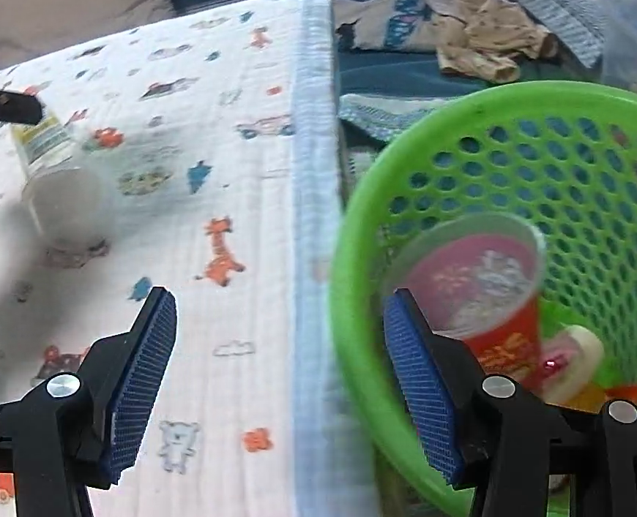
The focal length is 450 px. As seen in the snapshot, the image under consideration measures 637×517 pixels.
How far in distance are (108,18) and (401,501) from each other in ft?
4.028

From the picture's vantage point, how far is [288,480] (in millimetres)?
180

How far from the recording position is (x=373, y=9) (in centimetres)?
94.1

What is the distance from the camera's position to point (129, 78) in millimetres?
422

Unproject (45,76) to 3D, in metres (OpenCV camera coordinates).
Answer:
(-0.353, -0.225, 0.471)

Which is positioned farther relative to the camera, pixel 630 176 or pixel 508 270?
pixel 630 176

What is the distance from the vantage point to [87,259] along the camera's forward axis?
0.270m

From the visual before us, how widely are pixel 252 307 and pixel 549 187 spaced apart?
233mm

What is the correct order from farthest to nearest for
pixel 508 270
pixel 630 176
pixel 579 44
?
pixel 579 44 > pixel 630 176 > pixel 508 270

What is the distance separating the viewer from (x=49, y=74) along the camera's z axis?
0.472 metres

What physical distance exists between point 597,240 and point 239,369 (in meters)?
0.293

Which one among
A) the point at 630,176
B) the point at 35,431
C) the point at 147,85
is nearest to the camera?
the point at 35,431

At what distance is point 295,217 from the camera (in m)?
0.272

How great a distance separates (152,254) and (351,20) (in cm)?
90.4

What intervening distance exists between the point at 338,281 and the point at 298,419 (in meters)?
0.067

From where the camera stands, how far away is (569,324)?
0.394 metres

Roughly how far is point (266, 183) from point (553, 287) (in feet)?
0.933

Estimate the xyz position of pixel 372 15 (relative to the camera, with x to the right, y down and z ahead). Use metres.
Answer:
(0.136, -0.561, 0.943)

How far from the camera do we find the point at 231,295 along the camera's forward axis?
24.4 cm

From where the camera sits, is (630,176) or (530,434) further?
(630,176)

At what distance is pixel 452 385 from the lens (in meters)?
0.087

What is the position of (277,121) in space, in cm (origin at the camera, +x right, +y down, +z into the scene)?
(-3.2, -10.6, 33.8)

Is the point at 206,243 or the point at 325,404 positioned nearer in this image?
the point at 325,404
